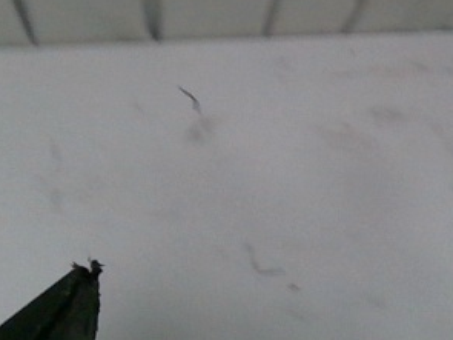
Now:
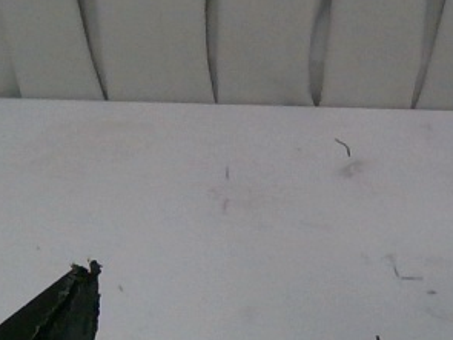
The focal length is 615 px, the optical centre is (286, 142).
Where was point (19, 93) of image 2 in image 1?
out of view
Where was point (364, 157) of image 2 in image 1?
[214, 111]
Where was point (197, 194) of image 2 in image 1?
[19, 186]
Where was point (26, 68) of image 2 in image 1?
out of view
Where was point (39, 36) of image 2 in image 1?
out of view
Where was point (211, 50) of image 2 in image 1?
out of view
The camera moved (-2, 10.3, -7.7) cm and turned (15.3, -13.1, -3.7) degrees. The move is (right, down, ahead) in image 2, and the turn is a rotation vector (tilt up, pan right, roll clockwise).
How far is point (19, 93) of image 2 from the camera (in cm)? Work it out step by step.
Match in image 1: out of view, so can't triangulate
Estimated depth ≈ 69.0 cm
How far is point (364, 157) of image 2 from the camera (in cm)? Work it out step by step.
Match in image 1: (214, 111)
Lens distortion: small
Corrected for the turn = (214, 111) rotated by (-15.3, 13.1, 3.7) degrees = (353, 278)
Disparity in y = 278 − 157 = 121 px
Pixels from centre = 278 − 142 = 136 px
Depth = (focal length × move down − pixels from centre × move ahead) ÷ disparity = (615 × 10.3 − 136 × (-7.7)) ÷ 121 = (6334.5 − (-1047.2)) ÷ 121 = 7381.7 ÷ 121 = 61.0 cm
